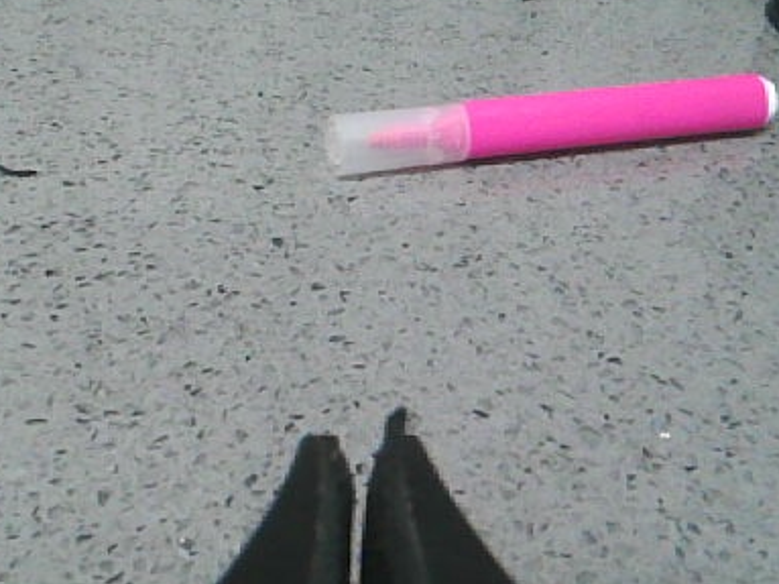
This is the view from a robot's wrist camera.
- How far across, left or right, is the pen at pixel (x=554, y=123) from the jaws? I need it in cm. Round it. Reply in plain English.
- The left/right displacement of the pen at pixel (x=554, y=123) relative to the tool tip is 5 centimetres to the right.
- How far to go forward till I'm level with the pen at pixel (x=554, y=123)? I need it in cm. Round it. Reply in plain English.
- The remaining forward travel before the fingers are even with the pen at pixel (x=554, y=123) is 16 centimetres.
